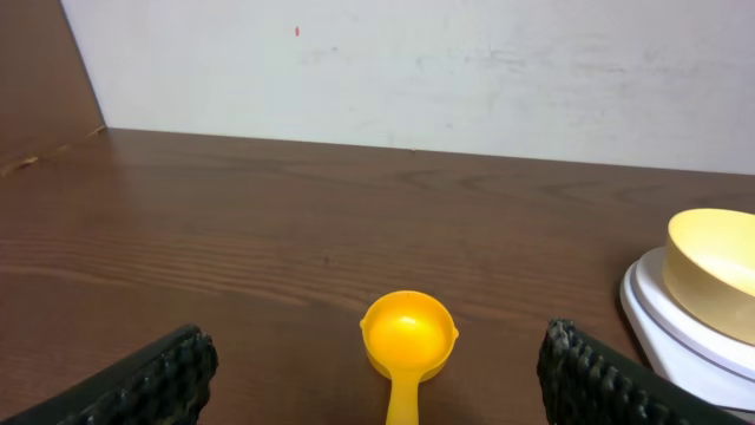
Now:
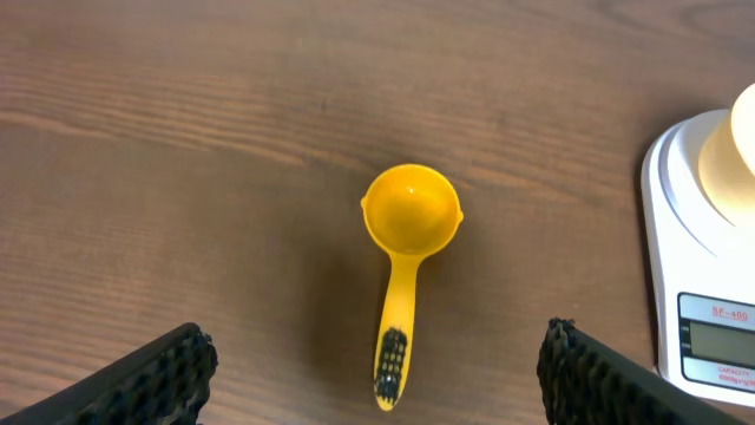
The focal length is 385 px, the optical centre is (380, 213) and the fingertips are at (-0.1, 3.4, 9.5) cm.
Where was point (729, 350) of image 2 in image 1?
out of view
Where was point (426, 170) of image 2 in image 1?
[420, 295]
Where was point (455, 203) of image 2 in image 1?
[450, 322]
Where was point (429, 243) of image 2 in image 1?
[428, 359]
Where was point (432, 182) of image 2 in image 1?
[426, 304]
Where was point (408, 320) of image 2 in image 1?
out of view
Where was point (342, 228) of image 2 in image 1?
[341, 358]
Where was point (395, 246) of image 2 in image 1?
[394, 363]
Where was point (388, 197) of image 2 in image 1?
[386, 318]
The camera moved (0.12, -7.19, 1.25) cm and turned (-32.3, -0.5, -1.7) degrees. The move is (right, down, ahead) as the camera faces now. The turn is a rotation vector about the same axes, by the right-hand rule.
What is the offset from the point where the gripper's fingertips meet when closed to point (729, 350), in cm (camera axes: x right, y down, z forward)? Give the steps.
Match in image 1: out of view, so can't triangulate
Estimated depth: about 23.9 cm
Right of the camera: about 22.0 cm
Down from the camera: about 8.6 cm
Offset = (right, down, depth) - fingertips = (22.0, 8.6, 23.9) - (-0.1, 3.4, 9.5) = (22.1, 5.2, 14.4) cm
Between the fingers? no
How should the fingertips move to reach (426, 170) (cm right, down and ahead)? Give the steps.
Match in image 1: (420, 295)
Lens distortion: small
Corrected for the turn = (420, 295) rotated by (32.3, 0.5, 1.7) degrees = (426, 72)
Shift in y = 72 - 170 = -98 px
Pixels from centre = 72 - 213 = -141 px
Depth = (focal length * move down - pixels from centre * move ahead) / shift = (385 * (-7.19) - (-141) * 1.25) / (-98) = (-2768.15 - (-176.25)) / (-98) = -2591.9 / (-98) = 26.4 cm
Right of the camera = (x - centre x) * depth / focal length = (426 - 380) * 26.4 / 385 = 3.2 cm
Down from the camera = (y - centre y) * depth / focal length = (170 - 213) * 26.4 / 385 = -2.9 cm
Offset = (right, down, depth) - fingertips = (3.2, -2.9, 26.4) - (-0.1, 3.4, 9.5) = (3.3, -6.3, 16.9) cm
Between the fingers? no
